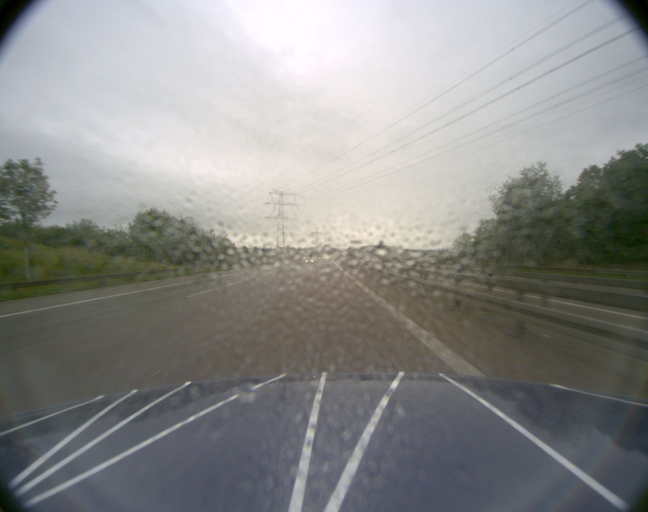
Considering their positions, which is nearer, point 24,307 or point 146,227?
point 24,307

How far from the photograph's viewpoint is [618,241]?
70.7 feet

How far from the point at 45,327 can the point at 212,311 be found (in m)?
4.03

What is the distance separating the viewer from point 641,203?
20819 mm

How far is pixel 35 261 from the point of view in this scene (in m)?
13.5

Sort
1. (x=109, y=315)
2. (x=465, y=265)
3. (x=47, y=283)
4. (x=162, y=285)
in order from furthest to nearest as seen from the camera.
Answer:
(x=465, y=265), (x=162, y=285), (x=47, y=283), (x=109, y=315)

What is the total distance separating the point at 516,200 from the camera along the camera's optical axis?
3269 cm

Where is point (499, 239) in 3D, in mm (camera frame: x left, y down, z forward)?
(-26587, -2866, 34791)

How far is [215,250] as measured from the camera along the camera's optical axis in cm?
3823

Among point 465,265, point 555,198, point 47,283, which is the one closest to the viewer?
point 47,283

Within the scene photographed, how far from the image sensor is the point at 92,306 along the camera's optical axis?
8.84m

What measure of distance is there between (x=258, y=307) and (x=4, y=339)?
222 inches

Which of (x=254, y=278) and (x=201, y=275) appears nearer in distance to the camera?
(x=254, y=278)

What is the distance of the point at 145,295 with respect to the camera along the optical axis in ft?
36.2

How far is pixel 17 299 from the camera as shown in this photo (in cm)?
1059

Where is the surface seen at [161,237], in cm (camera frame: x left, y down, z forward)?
(2154, -283, 2994)

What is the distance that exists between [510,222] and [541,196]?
4489 mm

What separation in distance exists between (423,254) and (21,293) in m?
63.5

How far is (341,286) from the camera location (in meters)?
12.3

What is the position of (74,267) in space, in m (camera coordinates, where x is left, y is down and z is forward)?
(18.27, 0.67, 16.61)

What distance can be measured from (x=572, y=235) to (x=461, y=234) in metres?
22.1

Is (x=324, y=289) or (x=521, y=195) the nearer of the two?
(x=324, y=289)

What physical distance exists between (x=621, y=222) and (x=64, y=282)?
4322 cm
